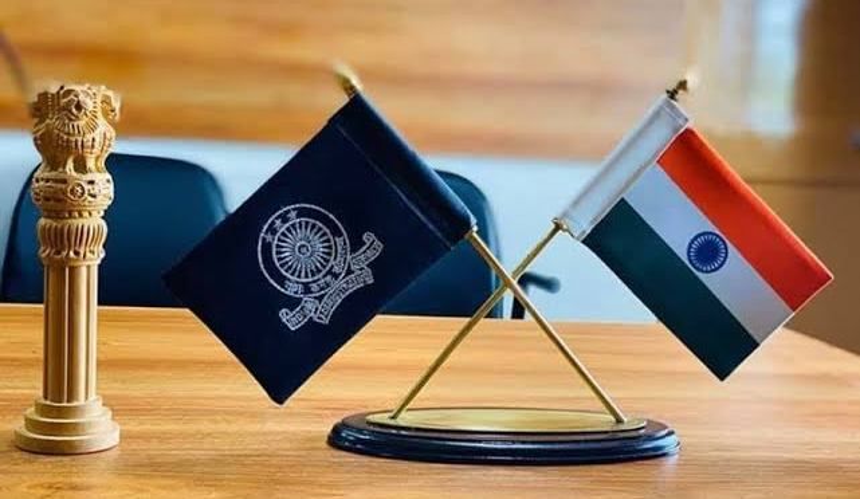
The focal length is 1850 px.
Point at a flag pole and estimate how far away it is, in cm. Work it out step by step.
Location: (507, 283)
Edge pixels: (333, 69), (617, 420)
Apparent span = √((617 - 333)² + (420 - 69)²) = 452 px
Actual span ≈ 23.0 cm
Distance from the camera = focal length · actual span / apparent span = 1850 · 23.0 / 452 = 94.1 cm
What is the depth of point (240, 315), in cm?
94.5
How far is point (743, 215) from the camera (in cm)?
99.8
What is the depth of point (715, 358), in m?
1.00
